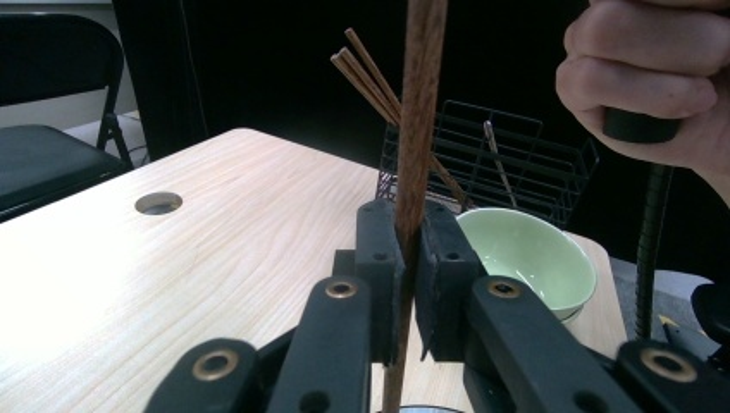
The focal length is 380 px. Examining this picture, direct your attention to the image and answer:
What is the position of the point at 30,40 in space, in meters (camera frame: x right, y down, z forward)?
(-0.614, -0.304, 0.680)

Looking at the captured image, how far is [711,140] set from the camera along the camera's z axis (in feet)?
0.47

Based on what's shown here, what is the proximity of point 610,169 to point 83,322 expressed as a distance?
1.36 m

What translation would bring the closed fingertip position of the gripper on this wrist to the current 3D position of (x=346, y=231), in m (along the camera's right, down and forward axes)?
(-0.032, 0.022, 0.329)

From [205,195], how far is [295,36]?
881 mm

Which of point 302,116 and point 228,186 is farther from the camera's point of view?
point 302,116

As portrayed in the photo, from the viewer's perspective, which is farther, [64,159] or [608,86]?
[64,159]

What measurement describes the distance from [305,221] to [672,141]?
361mm

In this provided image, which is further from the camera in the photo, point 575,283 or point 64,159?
point 64,159

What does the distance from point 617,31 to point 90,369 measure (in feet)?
1.16

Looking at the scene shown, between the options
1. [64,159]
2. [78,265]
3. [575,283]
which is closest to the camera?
[575,283]

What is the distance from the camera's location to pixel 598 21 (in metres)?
0.12

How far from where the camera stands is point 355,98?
1176 millimetres

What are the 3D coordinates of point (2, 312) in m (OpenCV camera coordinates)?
(-0.283, 0.083, 0.289)

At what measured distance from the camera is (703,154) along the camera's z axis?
0.483 feet

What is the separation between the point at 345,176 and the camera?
556 millimetres

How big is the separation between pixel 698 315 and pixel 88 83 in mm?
1151

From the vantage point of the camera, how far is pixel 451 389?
0.950 ft

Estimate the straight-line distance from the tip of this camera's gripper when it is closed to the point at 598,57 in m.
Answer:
0.09

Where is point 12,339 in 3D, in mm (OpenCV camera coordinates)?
(-258, 98, 272)

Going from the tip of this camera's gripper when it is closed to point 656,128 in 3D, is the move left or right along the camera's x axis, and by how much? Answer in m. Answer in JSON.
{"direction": "right", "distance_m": 0.096}

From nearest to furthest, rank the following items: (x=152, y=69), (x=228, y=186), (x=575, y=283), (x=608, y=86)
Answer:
(x=608, y=86), (x=575, y=283), (x=228, y=186), (x=152, y=69)

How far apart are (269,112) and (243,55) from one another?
20.8 cm

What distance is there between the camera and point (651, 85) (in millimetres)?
121

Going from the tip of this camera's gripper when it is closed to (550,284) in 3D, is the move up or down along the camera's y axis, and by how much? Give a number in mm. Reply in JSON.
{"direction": "down", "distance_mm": 64}

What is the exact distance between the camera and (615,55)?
12.0 centimetres

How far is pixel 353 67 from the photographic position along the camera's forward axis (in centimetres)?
34.1
